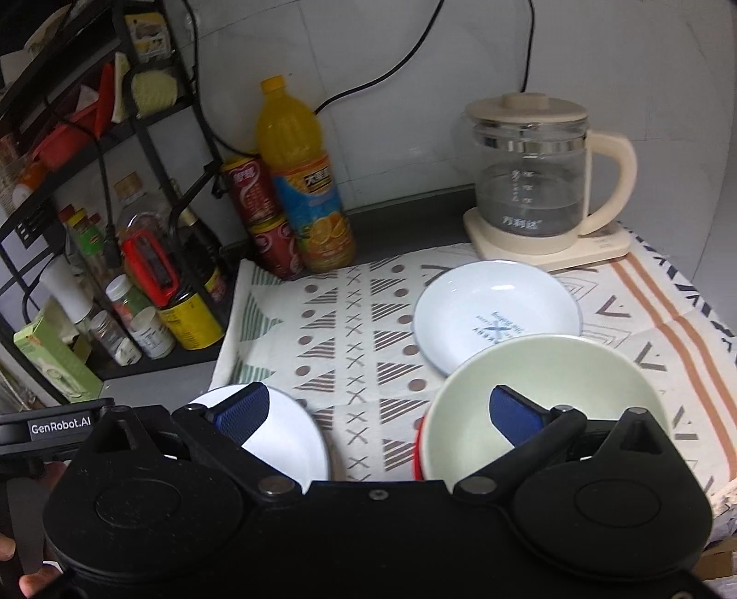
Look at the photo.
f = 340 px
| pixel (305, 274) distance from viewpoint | 527 mm |
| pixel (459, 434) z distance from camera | 220 mm |
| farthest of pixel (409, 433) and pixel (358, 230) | Pixel (358, 230) |
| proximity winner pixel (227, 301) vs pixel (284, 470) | Pixel (284, 470) |
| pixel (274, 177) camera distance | 414 mm |
